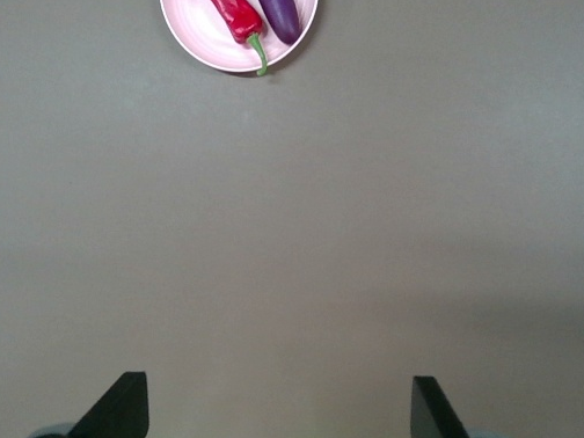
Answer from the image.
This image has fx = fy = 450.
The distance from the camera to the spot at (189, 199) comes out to 62.6 cm.
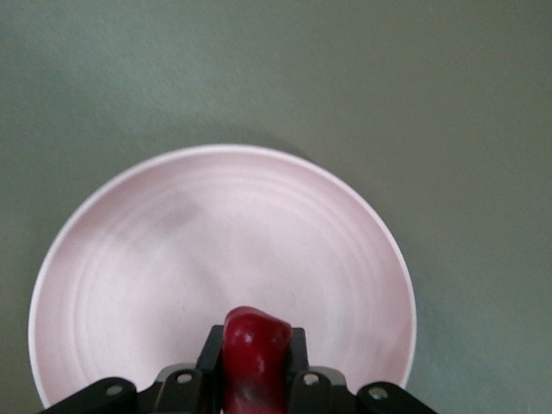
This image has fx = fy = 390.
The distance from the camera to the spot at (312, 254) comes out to 22.1 cm.
